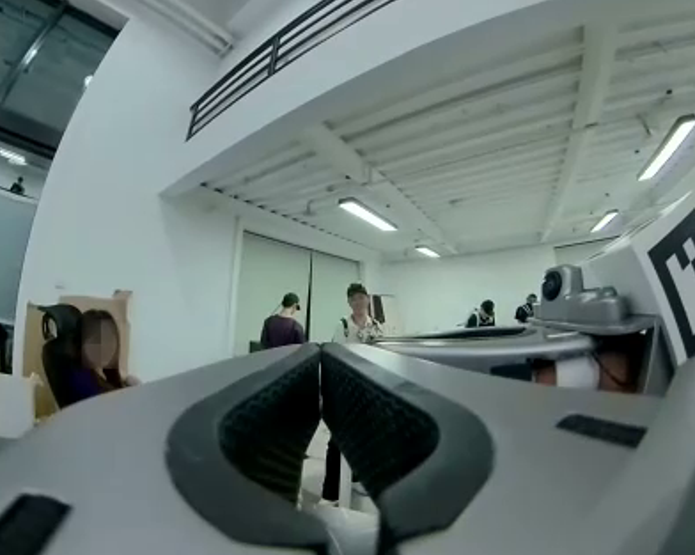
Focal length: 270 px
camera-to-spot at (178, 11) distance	2.00m.
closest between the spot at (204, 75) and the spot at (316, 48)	The spot at (316, 48).
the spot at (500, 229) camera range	4.88m.
